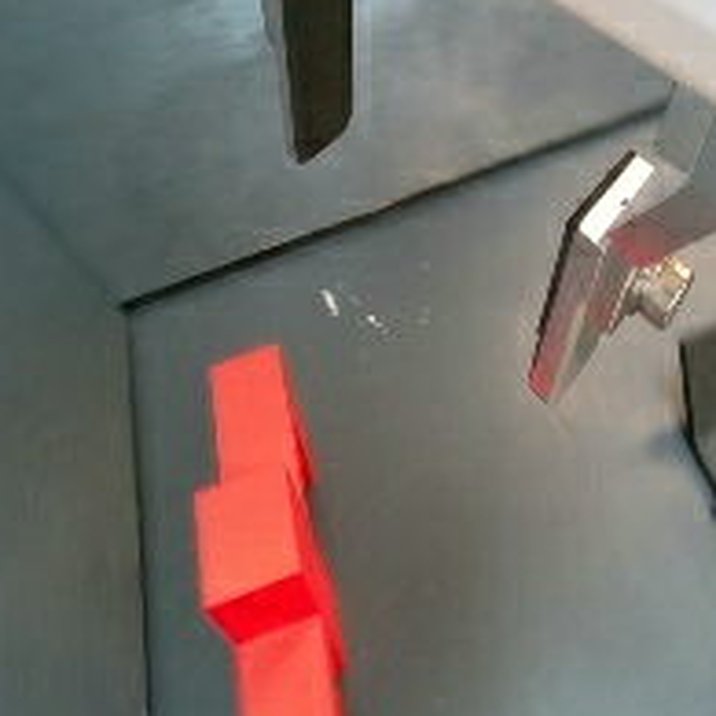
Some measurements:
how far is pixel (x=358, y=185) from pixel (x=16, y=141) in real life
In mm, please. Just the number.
201

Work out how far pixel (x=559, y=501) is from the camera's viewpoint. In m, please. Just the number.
0.28

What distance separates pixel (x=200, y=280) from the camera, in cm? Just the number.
37

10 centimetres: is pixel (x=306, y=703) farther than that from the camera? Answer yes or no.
Yes.

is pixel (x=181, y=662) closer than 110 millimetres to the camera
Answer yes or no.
No.

